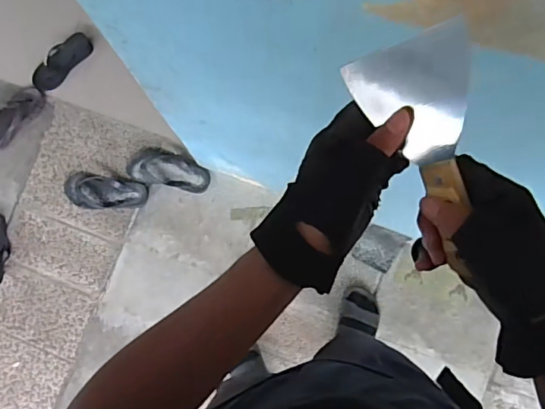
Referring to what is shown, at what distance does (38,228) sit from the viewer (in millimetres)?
1620

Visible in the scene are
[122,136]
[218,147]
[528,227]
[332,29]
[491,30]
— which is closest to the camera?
[528,227]

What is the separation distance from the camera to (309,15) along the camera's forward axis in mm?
506

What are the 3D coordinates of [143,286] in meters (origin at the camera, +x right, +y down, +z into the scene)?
(-0.427, 0.270, 1.549)

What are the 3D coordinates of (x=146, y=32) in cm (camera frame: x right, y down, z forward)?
(-18.3, -24.8, 69.5)

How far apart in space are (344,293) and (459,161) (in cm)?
115.9

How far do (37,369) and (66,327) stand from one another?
6.75 inches

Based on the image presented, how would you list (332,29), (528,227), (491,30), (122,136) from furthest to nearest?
1. (122,136)
2. (332,29)
3. (491,30)
4. (528,227)

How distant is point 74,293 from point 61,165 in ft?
1.48

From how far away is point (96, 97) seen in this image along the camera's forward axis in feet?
5.46

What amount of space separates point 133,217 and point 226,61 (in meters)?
1.02

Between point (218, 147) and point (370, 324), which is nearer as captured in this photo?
point (218, 147)

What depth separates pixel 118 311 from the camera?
1.53m

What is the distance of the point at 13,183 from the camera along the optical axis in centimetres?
160.8

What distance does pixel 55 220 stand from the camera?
161.9cm

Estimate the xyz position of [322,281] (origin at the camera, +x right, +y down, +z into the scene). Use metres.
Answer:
(0.042, 0.067, 0.416)

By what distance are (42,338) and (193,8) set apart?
1387mm

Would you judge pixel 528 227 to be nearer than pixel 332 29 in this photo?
Yes

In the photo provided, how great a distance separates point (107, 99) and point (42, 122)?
24.7 centimetres

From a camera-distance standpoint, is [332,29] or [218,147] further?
[218,147]

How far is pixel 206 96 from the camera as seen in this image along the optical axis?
0.90 metres

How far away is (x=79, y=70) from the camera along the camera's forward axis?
165.6 centimetres

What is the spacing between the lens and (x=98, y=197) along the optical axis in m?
1.60
